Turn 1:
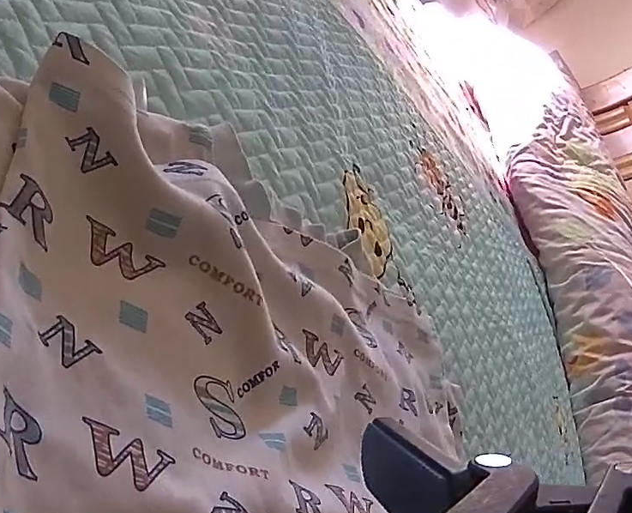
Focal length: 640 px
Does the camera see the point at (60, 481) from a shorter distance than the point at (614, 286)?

yes

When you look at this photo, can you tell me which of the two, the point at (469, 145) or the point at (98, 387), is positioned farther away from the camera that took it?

the point at (469, 145)

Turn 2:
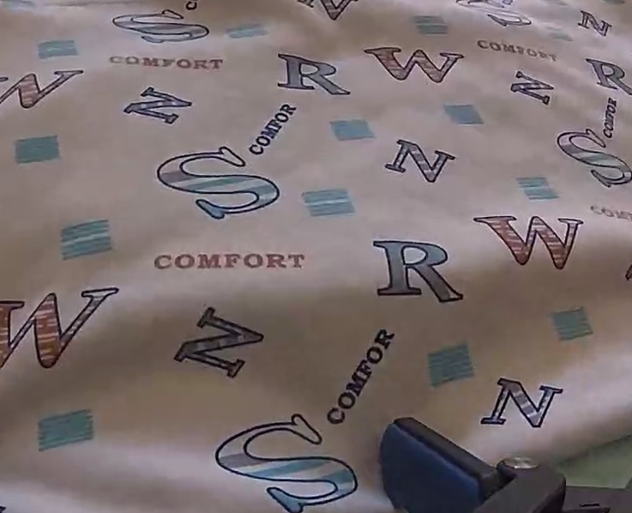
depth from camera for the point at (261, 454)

0.139 meters

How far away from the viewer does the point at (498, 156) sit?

0.209 meters

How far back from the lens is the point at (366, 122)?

0.206 meters

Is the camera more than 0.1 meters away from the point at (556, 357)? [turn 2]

yes

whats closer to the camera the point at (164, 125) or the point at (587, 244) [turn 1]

the point at (164, 125)

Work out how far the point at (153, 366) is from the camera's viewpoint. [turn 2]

0.146 meters

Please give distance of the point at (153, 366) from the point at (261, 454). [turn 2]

0.033 meters

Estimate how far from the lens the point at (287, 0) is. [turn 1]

0.591 meters

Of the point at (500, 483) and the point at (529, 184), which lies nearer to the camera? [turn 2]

the point at (500, 483)

